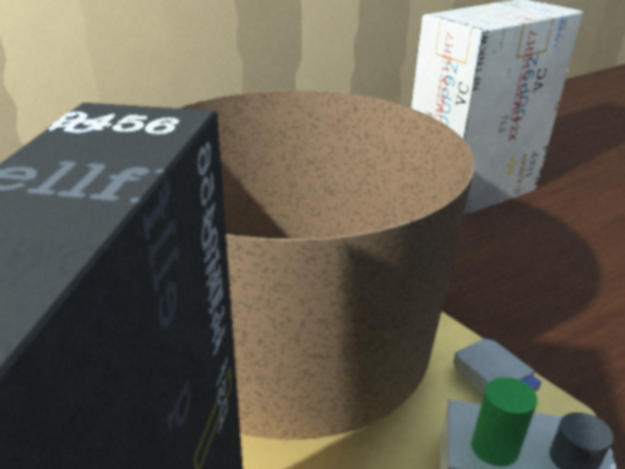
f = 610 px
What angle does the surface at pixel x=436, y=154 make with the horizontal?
89°
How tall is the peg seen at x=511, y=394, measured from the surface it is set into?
0.037 m
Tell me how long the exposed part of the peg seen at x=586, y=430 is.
0.020 m
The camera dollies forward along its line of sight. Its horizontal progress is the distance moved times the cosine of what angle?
31°
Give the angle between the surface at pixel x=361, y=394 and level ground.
88°
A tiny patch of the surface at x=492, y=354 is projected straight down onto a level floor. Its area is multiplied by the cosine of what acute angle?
0°
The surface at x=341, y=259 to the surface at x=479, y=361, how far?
0.154 m
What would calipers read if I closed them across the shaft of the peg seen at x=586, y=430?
0.023 m
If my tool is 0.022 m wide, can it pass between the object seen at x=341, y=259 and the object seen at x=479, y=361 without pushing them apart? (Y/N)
N
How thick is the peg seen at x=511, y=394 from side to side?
0.023 m
